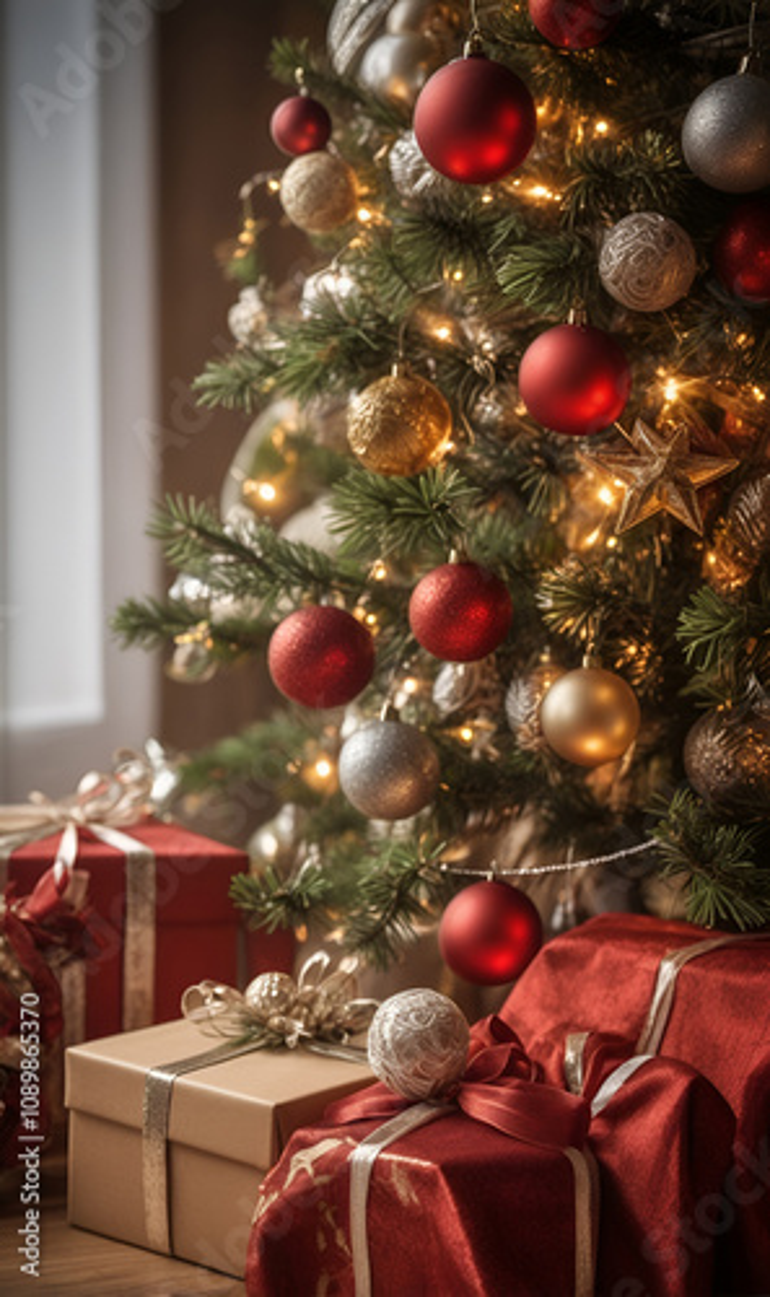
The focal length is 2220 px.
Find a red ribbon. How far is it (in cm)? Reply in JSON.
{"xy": [491, 1095], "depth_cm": 131.1}
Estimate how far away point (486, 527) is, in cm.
166.7
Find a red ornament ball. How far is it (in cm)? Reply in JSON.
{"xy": [475, 120], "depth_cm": 139.9}
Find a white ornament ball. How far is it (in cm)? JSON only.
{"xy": [418, 1044], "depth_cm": 131.5}
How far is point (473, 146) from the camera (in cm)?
140.6
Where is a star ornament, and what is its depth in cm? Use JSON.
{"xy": [659, 475], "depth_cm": 142.6}
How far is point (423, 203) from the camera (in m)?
1.556
